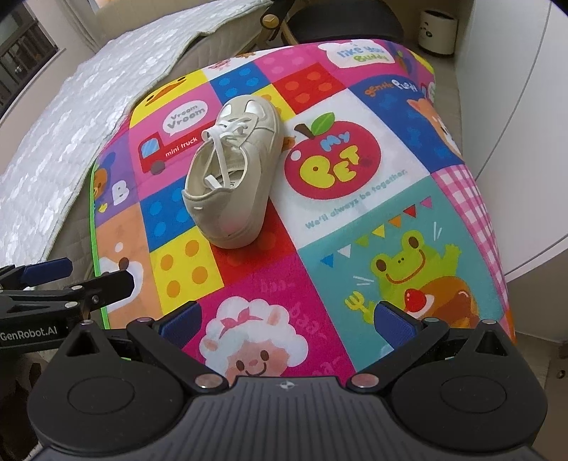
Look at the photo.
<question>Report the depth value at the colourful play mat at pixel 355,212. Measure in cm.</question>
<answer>Around 31.0 cm.</answer>
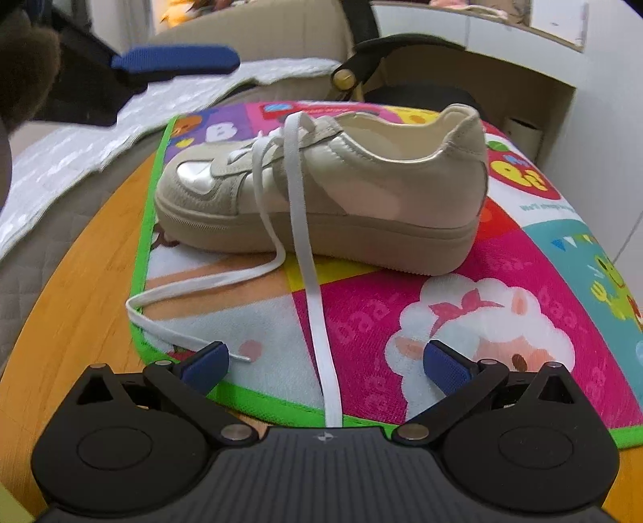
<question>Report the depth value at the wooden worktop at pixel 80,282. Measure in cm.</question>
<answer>Around 18.7 cm.</answer>
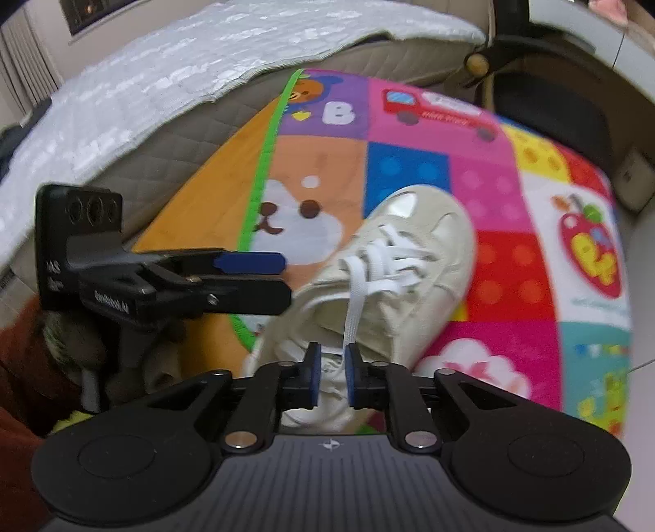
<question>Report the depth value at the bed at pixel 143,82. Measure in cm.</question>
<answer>Around 58.4 cm.</answer>
